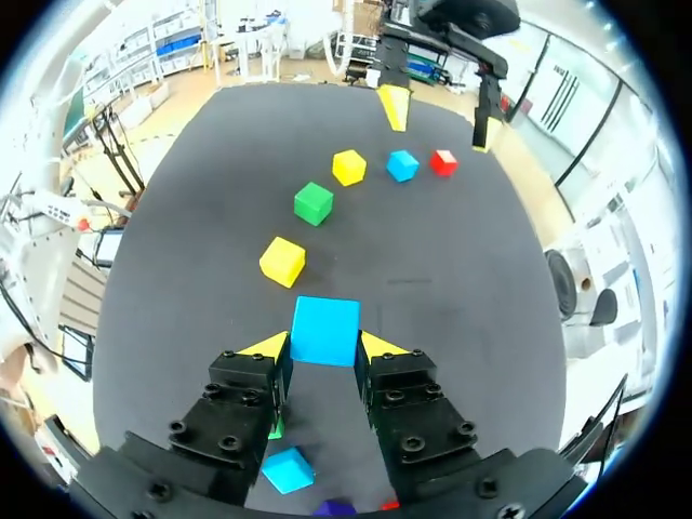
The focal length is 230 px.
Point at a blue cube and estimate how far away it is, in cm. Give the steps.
Location: (324, 328)
Opposite edges: (292, 327), (357, 334)
Span in pixels = √((357 − 292)² + (334 − 327)²) = 65 px
Actual span ≈ 3.0 cm
Depth = focal length × actual span ÷ span in pixels = 230 × 3.0 ÷ 65 = 10.6 cm
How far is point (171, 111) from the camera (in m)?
1.743
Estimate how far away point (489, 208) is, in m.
0.307
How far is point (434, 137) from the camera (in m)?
0.385
